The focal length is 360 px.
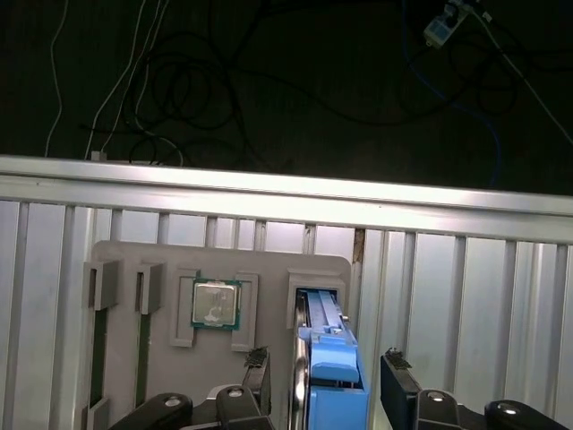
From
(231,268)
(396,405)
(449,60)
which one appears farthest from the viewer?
(449,60)

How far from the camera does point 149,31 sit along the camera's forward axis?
114.1 centimetres

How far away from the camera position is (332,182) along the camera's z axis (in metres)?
0.283

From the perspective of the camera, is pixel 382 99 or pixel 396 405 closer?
pixel 396 405

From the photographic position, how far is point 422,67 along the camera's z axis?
1.103 meters

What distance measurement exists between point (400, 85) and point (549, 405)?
101.5cm

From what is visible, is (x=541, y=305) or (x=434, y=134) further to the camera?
(x=434, y=134)

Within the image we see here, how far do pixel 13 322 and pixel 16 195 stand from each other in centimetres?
10.6

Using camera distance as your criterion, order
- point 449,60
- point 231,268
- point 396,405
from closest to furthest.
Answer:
point 396,405 → point 231,268 → point 449,60

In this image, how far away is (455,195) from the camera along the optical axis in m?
0.279

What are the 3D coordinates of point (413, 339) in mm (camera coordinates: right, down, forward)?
(101, 95, 280)

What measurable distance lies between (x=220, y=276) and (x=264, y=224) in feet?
0.175

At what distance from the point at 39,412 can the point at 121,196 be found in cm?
19.1

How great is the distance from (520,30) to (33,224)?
1.370 m

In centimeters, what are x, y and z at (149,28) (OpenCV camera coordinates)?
(-44.4, -62.2, 114.1)

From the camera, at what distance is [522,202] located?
0.276 meters

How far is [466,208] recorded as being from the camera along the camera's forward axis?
0.279 m

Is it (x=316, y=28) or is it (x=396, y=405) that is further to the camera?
(x=316, y=28)

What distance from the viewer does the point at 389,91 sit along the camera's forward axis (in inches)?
43.56

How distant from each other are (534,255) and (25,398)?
0.430 metres

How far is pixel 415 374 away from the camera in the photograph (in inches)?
11.03

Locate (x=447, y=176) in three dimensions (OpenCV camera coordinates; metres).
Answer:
(0.504, -0.136, 1.105)

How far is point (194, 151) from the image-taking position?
3.696ft
